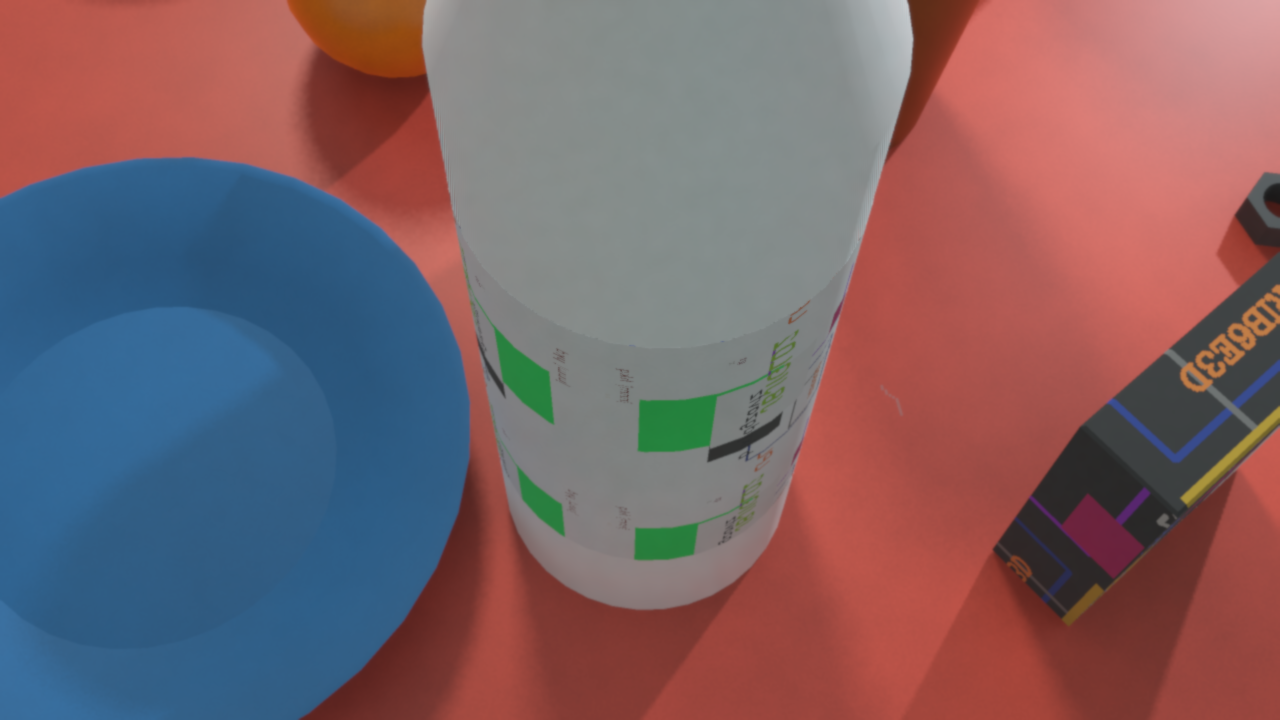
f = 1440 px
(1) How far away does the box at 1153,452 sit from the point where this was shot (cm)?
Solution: I'd estimate 30.6 centimeters.
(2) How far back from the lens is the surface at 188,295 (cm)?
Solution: 40.7 centimeters or so.
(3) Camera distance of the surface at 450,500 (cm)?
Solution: The camera is 36.2 centimeters from the surface at 450,500.
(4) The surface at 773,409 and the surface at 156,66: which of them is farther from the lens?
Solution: The surface at 156,66 is more distant.
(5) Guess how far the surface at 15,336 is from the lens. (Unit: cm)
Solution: I'd estimate 39.8 centimeters.
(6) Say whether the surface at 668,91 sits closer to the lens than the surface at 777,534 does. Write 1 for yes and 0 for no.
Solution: 1
